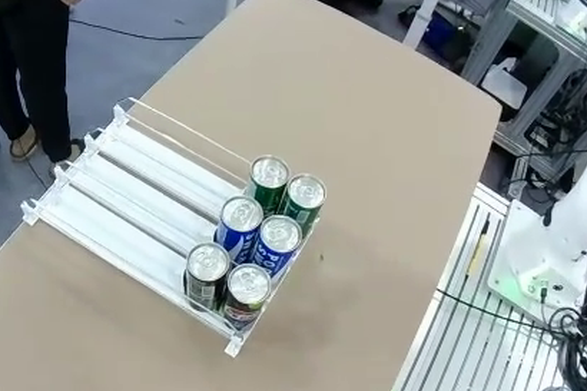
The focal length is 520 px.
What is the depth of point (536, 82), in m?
2.043
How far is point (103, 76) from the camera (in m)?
2.066
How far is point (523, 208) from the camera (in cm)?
104.0
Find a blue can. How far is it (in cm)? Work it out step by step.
Location: (242, 214)
Edge pixels: (219, 224), (256, 234)
Span in the image = sqrt((256 - 219)**2 + (234 - 224)**2) = 38 px
True span ~ 4.7 cm
Distance from the camera = focal length * true span / span in the image = 520 * 4.7 / 38 = 64.3 cm
